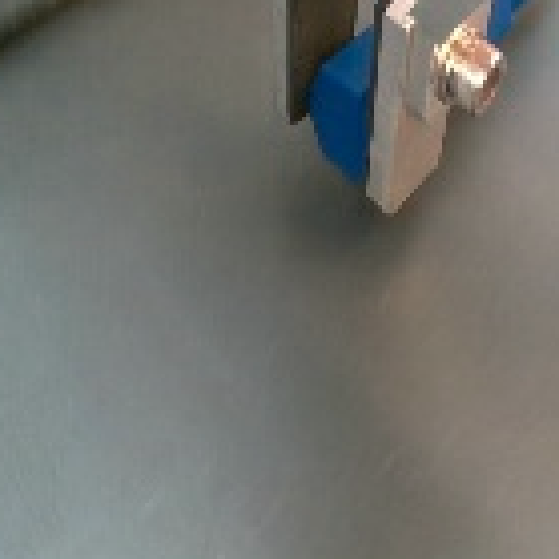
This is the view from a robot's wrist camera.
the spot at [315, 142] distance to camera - 17 cm
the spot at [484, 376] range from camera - 13 cm
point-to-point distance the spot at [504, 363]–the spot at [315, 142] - 7 cm
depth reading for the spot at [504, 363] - 13 cm
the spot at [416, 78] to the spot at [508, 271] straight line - 5 cm
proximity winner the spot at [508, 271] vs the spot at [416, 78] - The spot at [416, 78]
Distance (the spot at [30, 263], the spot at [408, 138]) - 9 cm
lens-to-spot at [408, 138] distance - 13 cm
